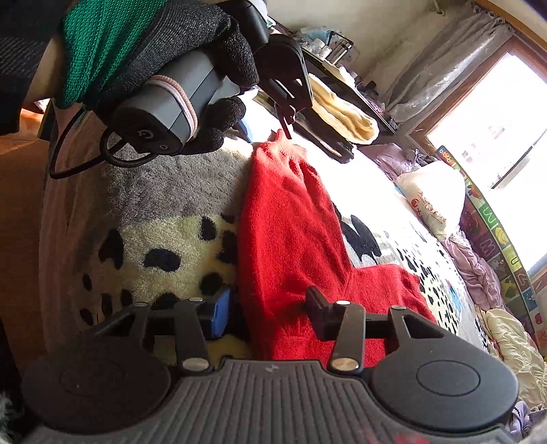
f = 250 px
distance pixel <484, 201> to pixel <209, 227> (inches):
73.7
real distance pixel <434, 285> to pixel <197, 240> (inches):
21.9
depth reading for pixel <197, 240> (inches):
6.6
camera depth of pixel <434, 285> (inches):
19.5
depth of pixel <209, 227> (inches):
7.1
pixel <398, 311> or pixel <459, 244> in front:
pixel <398, 311>
